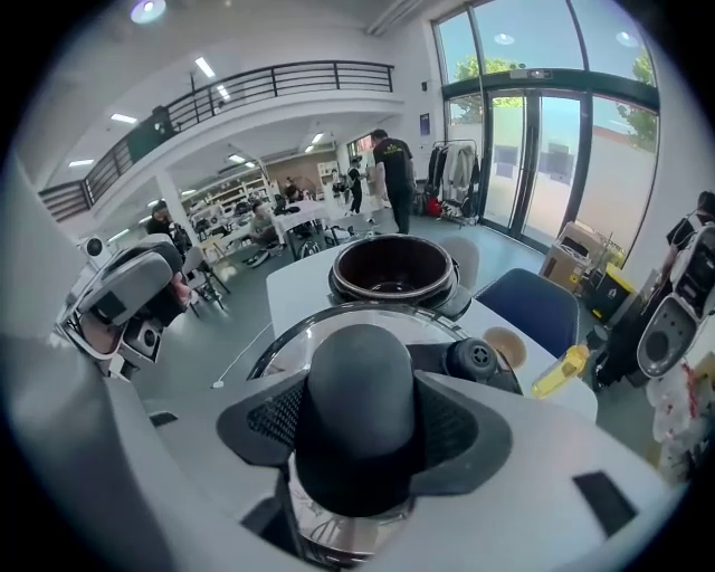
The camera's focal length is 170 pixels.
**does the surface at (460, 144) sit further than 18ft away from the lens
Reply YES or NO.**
NO

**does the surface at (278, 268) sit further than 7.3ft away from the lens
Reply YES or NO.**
YES

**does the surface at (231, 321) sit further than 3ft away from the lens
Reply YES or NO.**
YES

